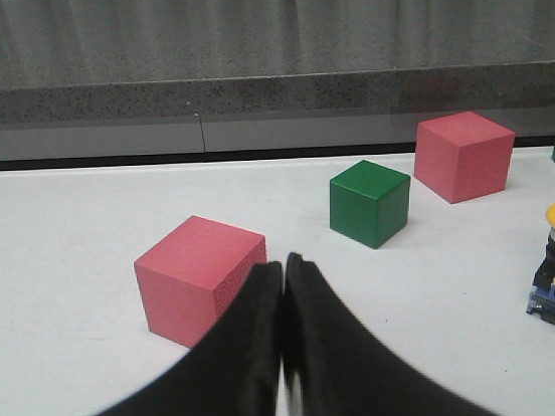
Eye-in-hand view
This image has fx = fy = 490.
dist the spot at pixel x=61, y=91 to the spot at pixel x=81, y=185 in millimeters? 98 mm
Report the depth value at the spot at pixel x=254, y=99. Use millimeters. 510 mm
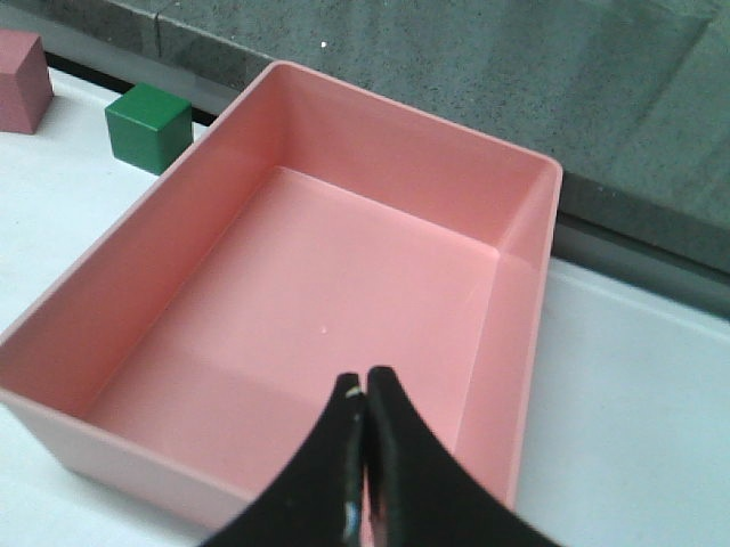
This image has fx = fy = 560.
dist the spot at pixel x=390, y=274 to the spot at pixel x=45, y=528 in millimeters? 278 mm
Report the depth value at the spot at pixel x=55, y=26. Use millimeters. 505 mm
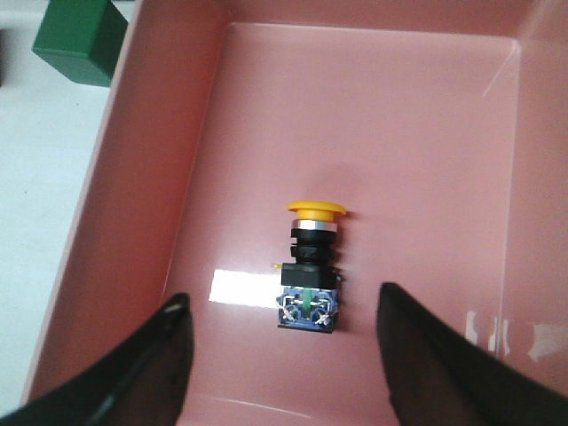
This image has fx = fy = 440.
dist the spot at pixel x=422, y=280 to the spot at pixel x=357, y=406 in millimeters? 87 mm
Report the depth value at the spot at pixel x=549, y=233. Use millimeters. 223 mm
